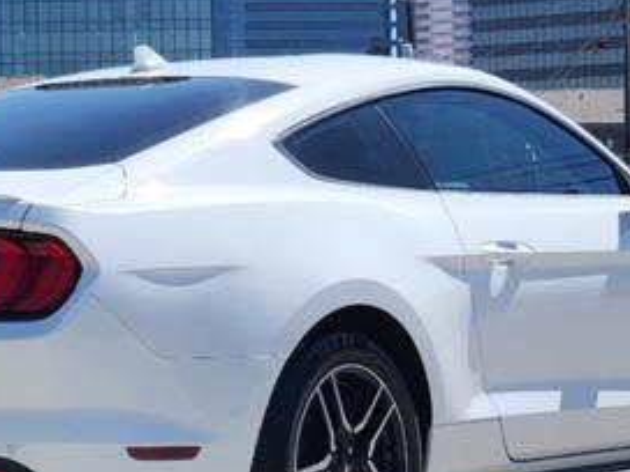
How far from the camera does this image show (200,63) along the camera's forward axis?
6.44 meters

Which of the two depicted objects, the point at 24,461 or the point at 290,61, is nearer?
the point at 24,461

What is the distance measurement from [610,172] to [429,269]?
1435mm

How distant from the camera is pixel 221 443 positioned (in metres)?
5.11

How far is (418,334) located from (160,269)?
3.27ft

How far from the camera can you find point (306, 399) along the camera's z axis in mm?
5357

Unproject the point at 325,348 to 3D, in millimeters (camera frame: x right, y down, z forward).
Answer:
(27, 296, 5425)

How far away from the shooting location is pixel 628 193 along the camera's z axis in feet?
23.3

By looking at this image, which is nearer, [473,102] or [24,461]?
[24,461]

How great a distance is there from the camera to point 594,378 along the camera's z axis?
655cm

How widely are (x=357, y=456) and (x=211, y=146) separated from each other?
0.93 metres

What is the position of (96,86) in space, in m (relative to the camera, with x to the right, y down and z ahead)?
(-0.68, -0.46, 6.35)

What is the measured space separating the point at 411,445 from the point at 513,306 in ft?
2.24

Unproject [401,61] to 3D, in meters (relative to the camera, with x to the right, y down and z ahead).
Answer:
(0.27, -0.54, 6.42)

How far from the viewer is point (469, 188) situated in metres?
6.31

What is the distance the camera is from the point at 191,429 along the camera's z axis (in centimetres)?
505

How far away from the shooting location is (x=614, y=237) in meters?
6.74

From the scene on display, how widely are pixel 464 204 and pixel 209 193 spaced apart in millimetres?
1104

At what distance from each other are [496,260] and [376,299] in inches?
27.6

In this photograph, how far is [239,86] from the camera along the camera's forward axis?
6011mm
